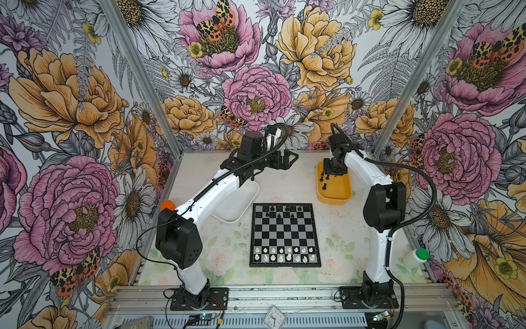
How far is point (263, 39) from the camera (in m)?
0.840
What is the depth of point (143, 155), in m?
0.945
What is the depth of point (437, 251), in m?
0.836
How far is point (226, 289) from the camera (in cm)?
76.7
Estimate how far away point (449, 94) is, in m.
0.785
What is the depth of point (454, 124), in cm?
76.4
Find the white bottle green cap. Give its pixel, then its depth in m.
(415, 258), 0.766 m
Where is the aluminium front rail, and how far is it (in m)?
(295, 300), 0.760 m
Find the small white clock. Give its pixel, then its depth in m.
(274, 318), 0.695 m
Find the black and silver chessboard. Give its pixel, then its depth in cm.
(283, 235), 89.4 cm
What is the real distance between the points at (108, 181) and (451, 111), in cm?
127.5
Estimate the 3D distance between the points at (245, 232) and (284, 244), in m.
0.181
